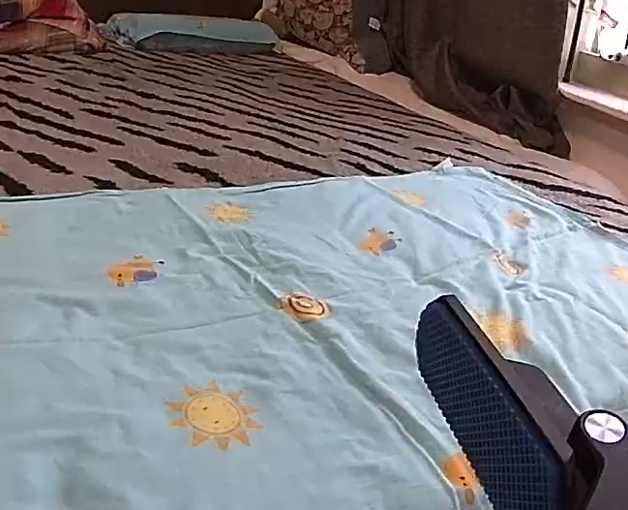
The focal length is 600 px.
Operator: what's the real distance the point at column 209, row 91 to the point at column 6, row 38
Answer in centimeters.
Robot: 61.2
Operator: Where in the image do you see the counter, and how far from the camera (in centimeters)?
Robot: Counter not visible
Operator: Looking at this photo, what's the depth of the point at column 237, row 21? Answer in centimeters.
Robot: 180.1
